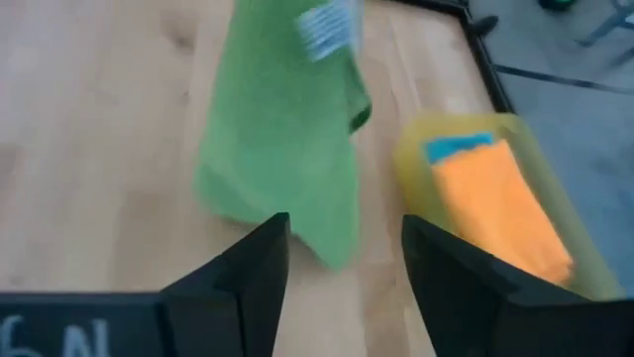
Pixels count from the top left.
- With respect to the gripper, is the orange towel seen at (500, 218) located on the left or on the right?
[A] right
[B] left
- [A] right
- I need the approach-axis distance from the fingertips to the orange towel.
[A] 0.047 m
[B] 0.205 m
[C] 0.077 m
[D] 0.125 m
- [B] 0.205 m
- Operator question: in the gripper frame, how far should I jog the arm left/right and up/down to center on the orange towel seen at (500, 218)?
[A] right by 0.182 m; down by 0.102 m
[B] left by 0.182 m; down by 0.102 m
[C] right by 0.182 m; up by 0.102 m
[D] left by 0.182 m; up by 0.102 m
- [A] right by 0.182 m; down by 0.102 m
